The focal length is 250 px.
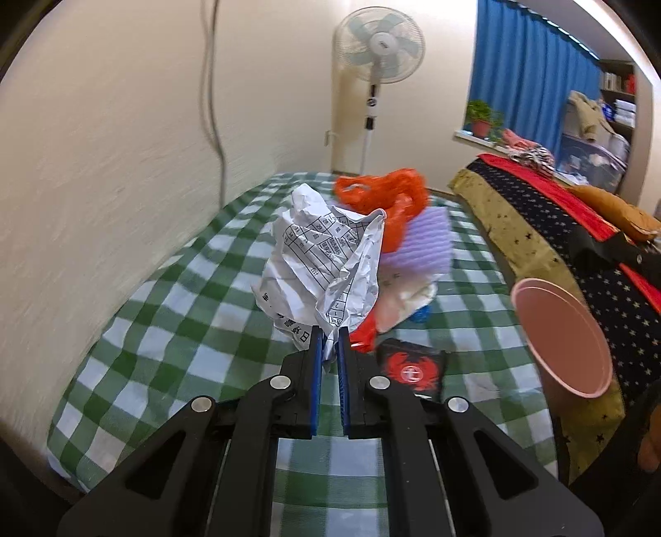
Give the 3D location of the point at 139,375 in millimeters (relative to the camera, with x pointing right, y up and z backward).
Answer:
(-164, -90, -158)

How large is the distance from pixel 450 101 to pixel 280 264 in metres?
1.631

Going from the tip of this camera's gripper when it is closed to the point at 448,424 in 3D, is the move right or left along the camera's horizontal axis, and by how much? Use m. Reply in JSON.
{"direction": "right", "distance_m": 0.033}

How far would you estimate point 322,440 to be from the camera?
0.153m

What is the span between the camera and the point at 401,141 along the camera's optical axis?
138.1cm

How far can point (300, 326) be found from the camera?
0.400 ft

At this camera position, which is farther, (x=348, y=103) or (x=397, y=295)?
(x=348, y=103)

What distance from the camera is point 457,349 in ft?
0.742

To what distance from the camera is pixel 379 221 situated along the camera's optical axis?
0.473 feet

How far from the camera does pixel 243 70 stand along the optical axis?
328 millimetres

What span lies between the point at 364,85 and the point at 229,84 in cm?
126.0

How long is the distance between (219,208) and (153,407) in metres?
0.343

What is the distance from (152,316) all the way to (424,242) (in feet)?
0.892

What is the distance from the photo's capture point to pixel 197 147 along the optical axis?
29.7 cm

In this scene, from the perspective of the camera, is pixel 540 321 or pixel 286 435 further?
pixel 540 321

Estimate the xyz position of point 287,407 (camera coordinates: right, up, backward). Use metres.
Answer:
(-0.013, -0.042, -0.069)

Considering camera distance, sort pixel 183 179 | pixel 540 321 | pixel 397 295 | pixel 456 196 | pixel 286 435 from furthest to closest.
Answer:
pixel 456 196 → pixel 540 321 → pixel 183 179 → pixel 397 295 → pixel 286 435

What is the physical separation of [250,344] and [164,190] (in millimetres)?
218

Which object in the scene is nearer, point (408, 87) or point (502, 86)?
point (408, 87)

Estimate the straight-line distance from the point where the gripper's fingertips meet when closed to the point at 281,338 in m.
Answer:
0.109

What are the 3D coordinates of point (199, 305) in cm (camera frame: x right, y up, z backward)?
(-13.1, -3.5, -22.9)

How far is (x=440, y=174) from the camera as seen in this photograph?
1473 millimetres

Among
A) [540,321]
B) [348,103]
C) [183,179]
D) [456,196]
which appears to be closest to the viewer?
[183,179]

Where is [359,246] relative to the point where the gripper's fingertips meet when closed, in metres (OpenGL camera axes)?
(0.015, 0.047, -0.003)

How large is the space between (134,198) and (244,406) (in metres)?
0.268

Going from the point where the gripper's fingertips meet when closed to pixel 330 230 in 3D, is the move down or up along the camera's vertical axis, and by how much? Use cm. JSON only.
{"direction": "up", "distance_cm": 5.6}

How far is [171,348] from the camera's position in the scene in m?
0.182
